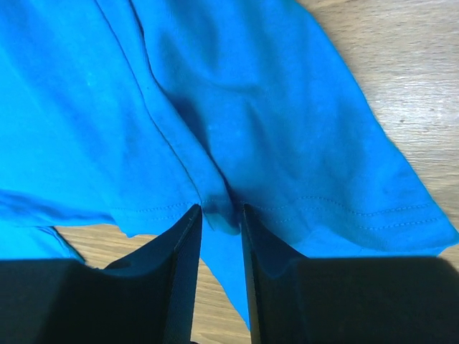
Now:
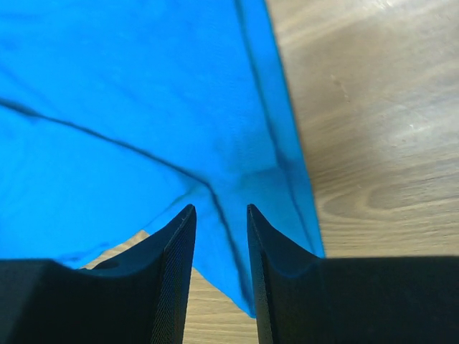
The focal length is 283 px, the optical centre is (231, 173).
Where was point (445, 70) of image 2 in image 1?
out of view
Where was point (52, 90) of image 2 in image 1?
out of view
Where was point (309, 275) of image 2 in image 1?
on the gripper
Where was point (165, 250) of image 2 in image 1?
on the gripper
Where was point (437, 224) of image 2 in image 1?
out of view
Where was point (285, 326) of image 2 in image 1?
on the gripper
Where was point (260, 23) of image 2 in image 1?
out of view
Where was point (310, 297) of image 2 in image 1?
on the gripper
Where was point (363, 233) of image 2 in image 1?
out of view
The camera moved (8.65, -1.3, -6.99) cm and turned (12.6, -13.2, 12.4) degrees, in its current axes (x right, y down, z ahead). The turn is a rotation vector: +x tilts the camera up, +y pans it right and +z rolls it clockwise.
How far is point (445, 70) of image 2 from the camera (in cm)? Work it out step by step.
Match in image 1: out of view, so can't triangulate
Estimated depth ≈ 11.8 cm
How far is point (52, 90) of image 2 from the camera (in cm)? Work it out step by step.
Match in image 1: out of view, so can't triangulate
Estimated depth ≈ 20.7 cm
